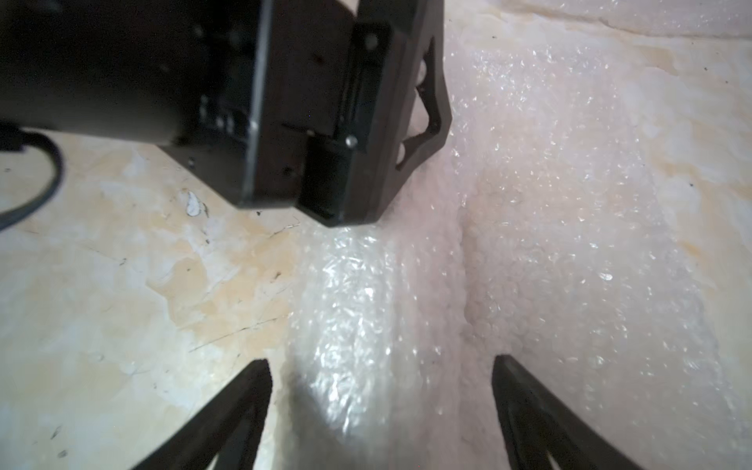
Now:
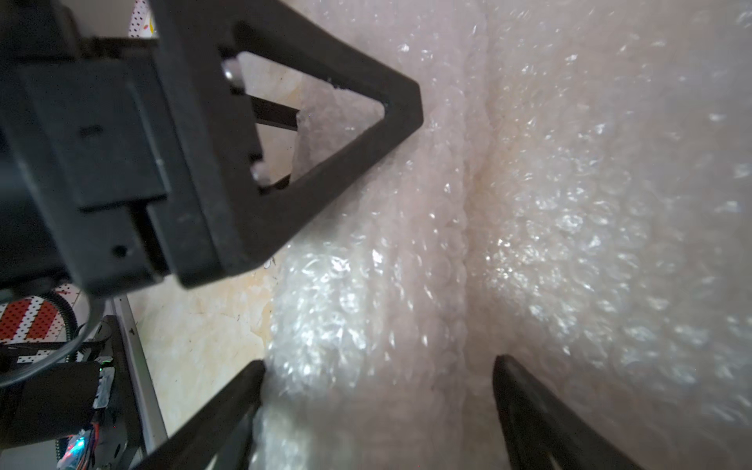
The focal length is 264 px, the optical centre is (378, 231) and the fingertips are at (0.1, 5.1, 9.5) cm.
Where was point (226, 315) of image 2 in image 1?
[96, 252]
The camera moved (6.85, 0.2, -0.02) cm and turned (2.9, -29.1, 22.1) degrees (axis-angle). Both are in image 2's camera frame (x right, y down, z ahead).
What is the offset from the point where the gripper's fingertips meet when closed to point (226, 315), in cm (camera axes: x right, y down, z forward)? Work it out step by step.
In image 1: (96, 252)
Lens distortion: small
Corrected for the turn = (96, 252) rotated by (-2.9, 29.1, -22.1) degrees = (311, 313)
Shift in x = 311 - 226 = 85 px
Pixels from centre = 311 - 378 = -67 px
Depth = (focal length * move right - pixels from centre * move ahead) / shift = (264 * 6.85 - (-67) * (-0.02)) / 85 = (1808.4 - 1.34) / 85 = 1807.06 / 85 = 21.3 cm
Right of the camera ~ -12.3 cm
Down from the camera ~ 6.4 cm
Offset = (right, down, depth) - fingertips = (-12.3, 6.4, 21.3) - (0.1, 5.1, 9.5) = (-12.4, 1.3, 11.8) cm
If I closed now, would that point be between the fingertips? no
